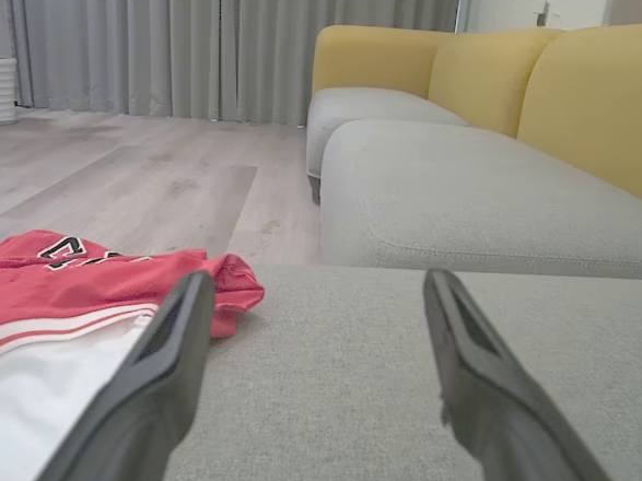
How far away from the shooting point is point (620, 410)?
0.997 feet

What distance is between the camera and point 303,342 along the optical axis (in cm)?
35.5

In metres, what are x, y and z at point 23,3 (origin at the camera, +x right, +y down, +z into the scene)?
(-1.912, -1.526, 3.383)

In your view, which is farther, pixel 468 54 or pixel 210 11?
pixel 210 11

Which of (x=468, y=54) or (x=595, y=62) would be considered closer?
(x=595, y=62)

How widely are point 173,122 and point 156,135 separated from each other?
0.423 metres

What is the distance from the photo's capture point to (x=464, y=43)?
2.317 m

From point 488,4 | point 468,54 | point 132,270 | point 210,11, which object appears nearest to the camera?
point 132,270

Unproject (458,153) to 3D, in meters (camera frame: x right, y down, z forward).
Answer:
(0.288, -0.182, 1.122)

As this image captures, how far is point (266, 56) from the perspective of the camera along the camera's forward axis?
3560 millimetres

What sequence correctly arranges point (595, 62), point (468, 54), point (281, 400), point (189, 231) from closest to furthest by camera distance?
point (281, 400), point (595, 62), point (189, 231), point (468, 54)

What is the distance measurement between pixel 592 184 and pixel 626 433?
834mm

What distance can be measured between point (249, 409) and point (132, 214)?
1540 mm

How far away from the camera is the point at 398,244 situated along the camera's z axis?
701 millimetres

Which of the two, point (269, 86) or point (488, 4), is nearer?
point (488, 4)

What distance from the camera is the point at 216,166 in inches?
94.08

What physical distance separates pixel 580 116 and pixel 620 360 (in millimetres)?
1135

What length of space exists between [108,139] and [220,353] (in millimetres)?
2709

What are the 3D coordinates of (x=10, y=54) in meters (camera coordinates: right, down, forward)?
(-2.044, -1.230, 3.468)

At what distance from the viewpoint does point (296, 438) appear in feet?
0.884

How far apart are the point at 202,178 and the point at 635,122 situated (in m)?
1.575

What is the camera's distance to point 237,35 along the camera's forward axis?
351.3 cm

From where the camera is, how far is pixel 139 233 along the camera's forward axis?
1.565m
